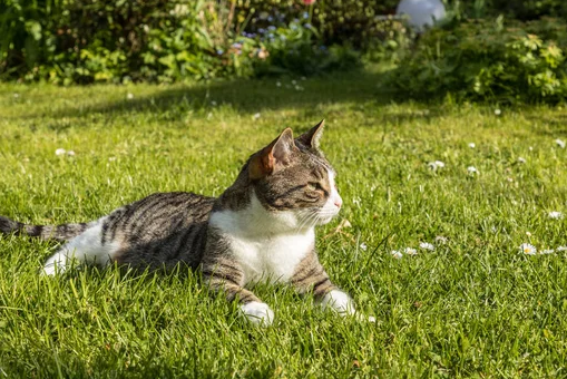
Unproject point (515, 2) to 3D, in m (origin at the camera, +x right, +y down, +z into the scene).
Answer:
(4.68, -3.77, 14.15)

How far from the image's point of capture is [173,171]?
483 cm

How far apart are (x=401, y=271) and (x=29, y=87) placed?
7.64m

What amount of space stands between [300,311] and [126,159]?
2911 millimetres

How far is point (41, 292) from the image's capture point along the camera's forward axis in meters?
2.64

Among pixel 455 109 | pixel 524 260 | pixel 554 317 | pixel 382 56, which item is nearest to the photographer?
pixel 554 317

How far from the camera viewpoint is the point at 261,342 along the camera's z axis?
231 cm

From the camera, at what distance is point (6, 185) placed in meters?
4.34

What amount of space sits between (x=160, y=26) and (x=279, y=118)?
11.6 feet

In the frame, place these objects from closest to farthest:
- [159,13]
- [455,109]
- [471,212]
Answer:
[471,212]
[455,109]
[159,13]

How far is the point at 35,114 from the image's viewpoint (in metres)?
7.42

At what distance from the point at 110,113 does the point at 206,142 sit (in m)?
1.74

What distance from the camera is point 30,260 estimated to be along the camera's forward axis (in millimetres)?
3011

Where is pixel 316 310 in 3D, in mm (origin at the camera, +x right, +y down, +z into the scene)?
(123, 446, 2594)

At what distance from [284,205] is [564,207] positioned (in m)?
1.98

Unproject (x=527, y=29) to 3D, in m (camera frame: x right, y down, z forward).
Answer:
(2.74, -1.80, 7.88)

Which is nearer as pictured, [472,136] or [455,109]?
[472,136]

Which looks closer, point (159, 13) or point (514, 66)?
point (514, 66)

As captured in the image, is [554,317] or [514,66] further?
[514,66]

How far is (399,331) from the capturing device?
7.85 feet

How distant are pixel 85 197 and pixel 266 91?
484cm

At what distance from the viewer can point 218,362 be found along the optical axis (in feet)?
7.13

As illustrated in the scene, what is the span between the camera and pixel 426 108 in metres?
7.23
